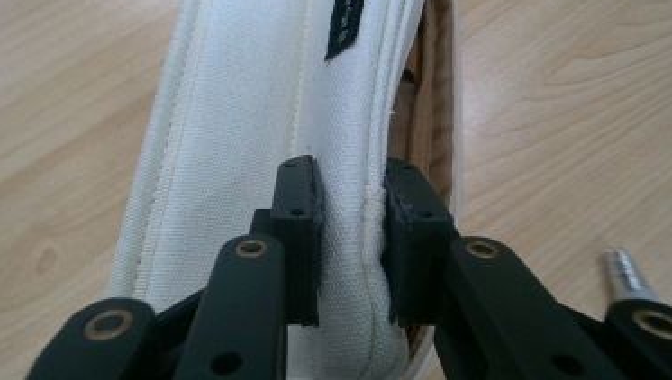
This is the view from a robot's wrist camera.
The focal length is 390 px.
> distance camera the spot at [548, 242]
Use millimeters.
149 millimeters
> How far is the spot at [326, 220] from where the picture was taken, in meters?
0.099 meters
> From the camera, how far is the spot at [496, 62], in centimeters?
17.6 centimeters
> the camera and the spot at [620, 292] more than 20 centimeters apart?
No
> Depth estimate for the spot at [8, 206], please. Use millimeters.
143 millimeters
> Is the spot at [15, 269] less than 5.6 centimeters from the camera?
No
